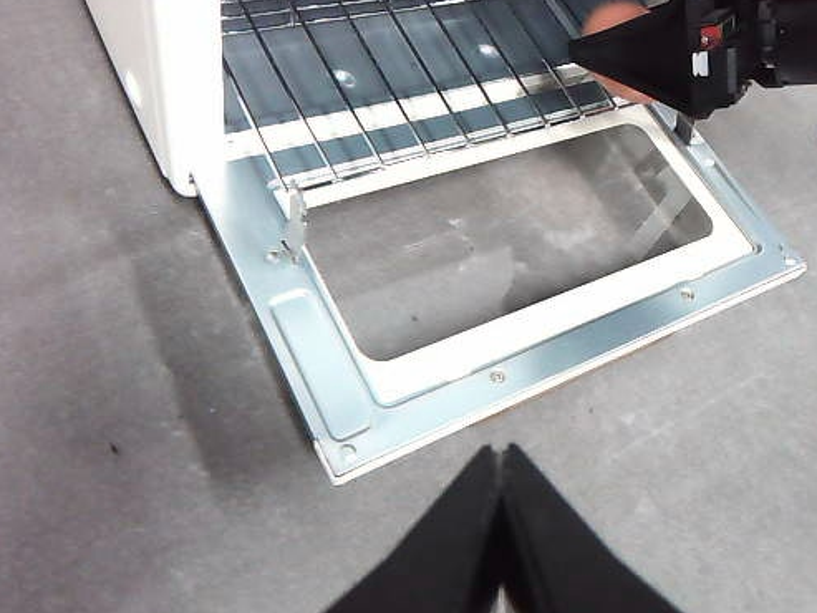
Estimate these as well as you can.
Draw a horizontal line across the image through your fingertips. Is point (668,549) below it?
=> Yes.
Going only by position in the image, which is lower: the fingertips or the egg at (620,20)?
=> The fingertips are lower in the image.
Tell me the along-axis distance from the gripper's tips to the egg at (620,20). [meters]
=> About 0.331 m, forward only.
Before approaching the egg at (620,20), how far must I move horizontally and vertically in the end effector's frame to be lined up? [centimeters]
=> The gripper should go 6.4 cm to the right and 6.2 cm up.
